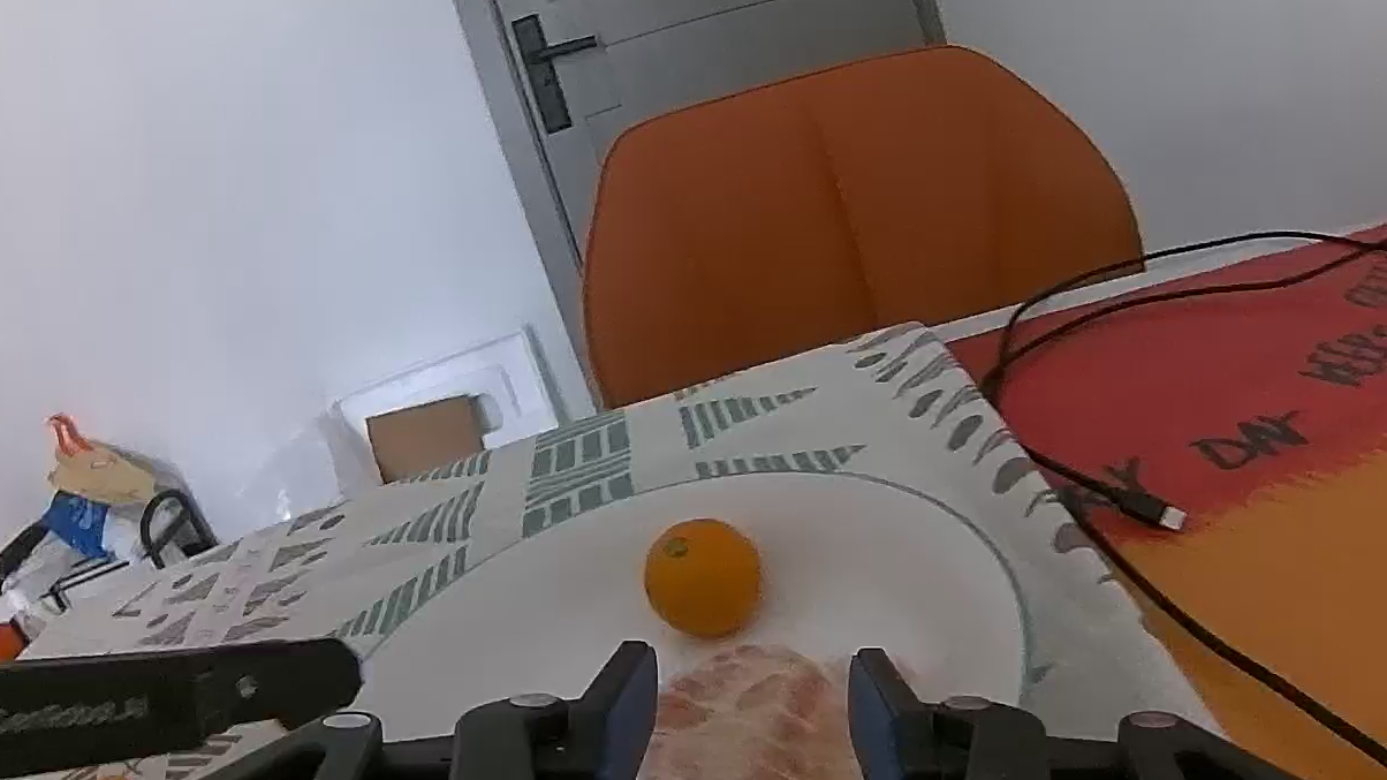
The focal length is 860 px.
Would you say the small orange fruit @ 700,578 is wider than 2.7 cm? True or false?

True

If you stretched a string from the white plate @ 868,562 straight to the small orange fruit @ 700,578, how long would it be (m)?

0.051 m

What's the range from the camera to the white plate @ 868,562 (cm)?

25.5 cm

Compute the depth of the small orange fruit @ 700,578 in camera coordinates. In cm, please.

26.3 cm

